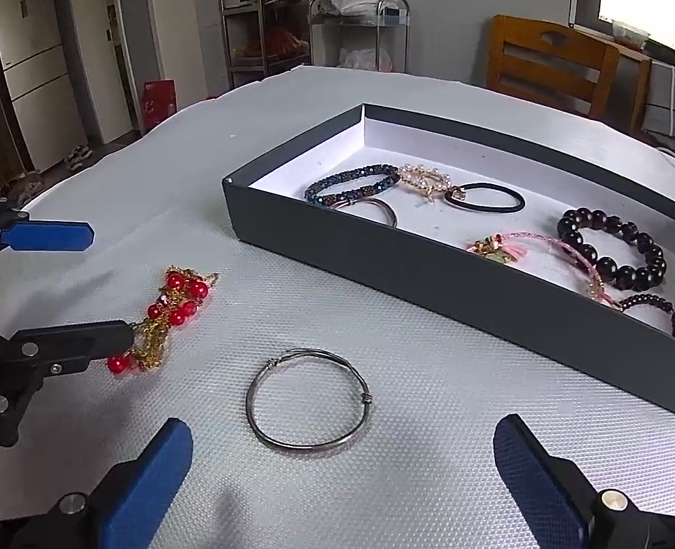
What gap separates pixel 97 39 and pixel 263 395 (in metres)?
3.49

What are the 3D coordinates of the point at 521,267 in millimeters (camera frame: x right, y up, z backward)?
(105, 6, -204)

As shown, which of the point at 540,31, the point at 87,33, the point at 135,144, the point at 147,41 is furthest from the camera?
the point at 87,33

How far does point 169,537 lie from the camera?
0.10 meters

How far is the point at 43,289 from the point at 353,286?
0.698 ft

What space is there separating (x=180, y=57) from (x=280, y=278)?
8.024ft

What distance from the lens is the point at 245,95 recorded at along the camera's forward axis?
0.52m

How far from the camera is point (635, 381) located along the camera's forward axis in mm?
134

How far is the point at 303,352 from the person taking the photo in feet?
0.54

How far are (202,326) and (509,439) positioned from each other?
0.15 m

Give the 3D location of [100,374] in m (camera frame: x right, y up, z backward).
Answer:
(-0.117, -0.046, -0.159)

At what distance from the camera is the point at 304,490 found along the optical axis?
12.0cm

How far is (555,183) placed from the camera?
26.1 centimetres

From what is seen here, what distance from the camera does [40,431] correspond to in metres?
0.13

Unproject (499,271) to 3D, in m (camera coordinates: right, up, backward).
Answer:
(0.066, 0.002, -0.148)

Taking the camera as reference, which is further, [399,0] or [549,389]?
[399,0]

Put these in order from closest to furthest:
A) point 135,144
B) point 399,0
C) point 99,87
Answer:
point 135,144
point 399,0
point 99,87

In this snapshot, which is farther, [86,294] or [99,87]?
[99,87]

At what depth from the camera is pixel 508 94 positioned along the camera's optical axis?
1080 millimetres

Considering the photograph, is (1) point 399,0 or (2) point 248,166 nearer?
(2) point 248,166

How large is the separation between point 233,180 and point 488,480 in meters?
0.20

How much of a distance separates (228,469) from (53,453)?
8.9 centimetres

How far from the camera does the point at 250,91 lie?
537 millimetres
